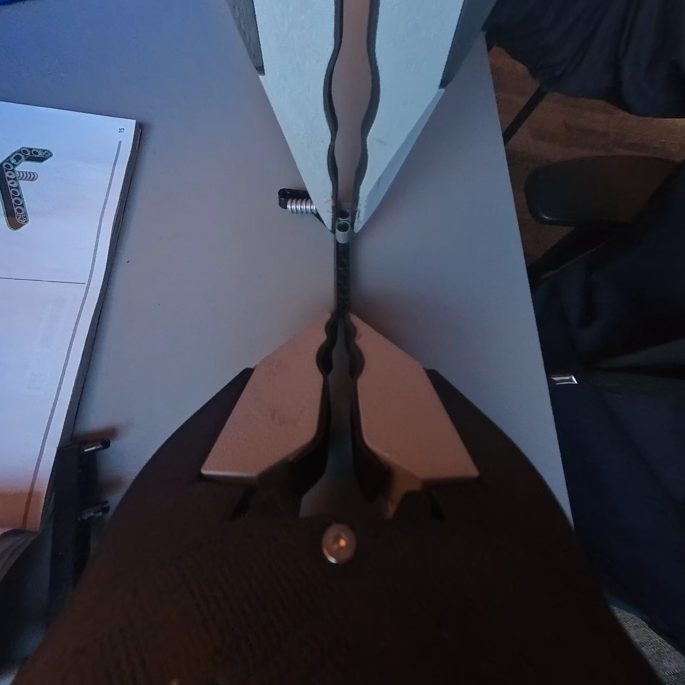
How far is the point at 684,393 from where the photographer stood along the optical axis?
167 millimetres

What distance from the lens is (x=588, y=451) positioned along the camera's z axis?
0.683 ft

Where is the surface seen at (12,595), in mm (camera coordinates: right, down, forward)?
(-118, 91, 103)

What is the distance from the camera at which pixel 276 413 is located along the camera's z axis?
79 millimetres

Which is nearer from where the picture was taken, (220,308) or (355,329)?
(355,329)

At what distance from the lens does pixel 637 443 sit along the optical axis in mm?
187

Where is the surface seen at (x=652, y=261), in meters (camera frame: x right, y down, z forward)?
(0.221, -0.058, 0.205)

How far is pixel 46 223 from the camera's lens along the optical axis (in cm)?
13.8

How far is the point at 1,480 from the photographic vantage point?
0.11 metres

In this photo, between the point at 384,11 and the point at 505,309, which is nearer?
the point at 384,11

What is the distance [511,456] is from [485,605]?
0.111 ft

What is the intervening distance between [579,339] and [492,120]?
0.596 feet

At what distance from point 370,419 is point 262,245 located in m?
0.12

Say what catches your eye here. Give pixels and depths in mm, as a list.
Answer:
- grey table (222, 259): 152 mm
- black beam (341, 274): 154 mm

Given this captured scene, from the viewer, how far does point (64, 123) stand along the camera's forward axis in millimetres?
151

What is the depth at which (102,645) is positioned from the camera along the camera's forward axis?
3.9 centimetres

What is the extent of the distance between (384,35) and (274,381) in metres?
0.11

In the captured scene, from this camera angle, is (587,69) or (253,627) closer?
(253,627)
